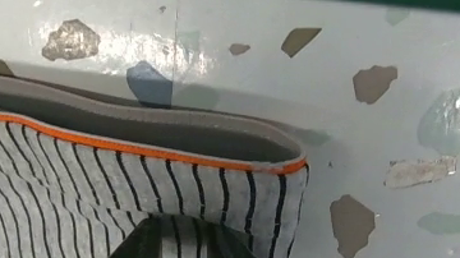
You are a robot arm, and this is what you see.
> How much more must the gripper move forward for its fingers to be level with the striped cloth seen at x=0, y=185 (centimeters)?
2.0 centimeters
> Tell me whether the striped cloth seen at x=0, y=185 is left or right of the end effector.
Left
